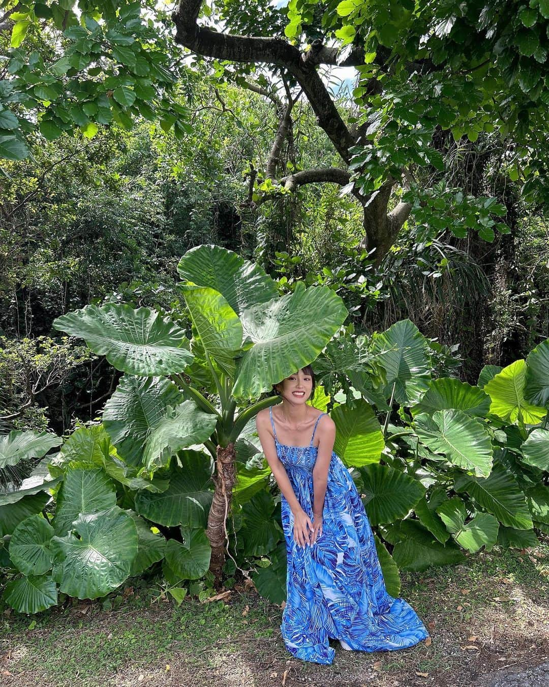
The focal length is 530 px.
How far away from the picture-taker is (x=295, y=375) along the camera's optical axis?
2021 millimetres

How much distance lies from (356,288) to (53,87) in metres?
2.71

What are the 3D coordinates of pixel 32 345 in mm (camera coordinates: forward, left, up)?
(5738, 2612, -19)

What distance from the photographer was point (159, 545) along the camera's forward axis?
94.1 inches

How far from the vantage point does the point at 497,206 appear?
2.86 metres

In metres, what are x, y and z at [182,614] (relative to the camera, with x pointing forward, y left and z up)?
(2.30, 0.40, -1.17)

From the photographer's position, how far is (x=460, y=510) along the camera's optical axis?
2652mm

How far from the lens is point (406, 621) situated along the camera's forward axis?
2.20 m

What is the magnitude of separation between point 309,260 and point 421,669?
3887mm

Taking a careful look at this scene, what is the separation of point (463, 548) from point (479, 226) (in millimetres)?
1764

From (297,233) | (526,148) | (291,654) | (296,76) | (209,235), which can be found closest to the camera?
(291,654)

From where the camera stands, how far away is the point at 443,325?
5117 millimetres

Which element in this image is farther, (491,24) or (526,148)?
(526,148)

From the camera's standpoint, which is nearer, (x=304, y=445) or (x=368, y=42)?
(x=304, y=445)

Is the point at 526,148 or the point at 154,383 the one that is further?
the point at 526,148

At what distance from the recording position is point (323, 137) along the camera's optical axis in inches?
443

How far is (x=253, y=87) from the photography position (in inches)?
225

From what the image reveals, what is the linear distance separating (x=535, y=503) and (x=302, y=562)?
1.48 m

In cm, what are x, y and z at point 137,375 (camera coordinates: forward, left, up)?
(193, 50, -12)

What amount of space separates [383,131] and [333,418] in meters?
1.58

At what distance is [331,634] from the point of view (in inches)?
84.2

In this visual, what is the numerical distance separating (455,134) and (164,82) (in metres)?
1.81

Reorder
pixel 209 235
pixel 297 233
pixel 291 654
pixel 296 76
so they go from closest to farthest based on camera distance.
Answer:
pixel 291 654, pixel 296 76, pixel 297 233, pixel 209 235
